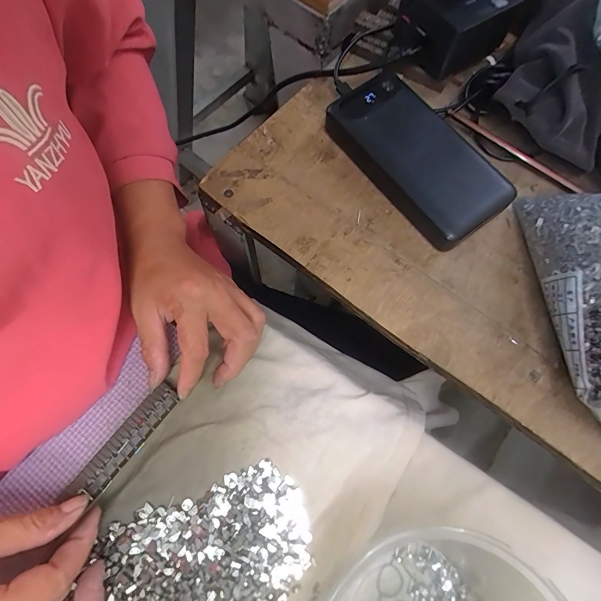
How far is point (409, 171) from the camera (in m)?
0.285
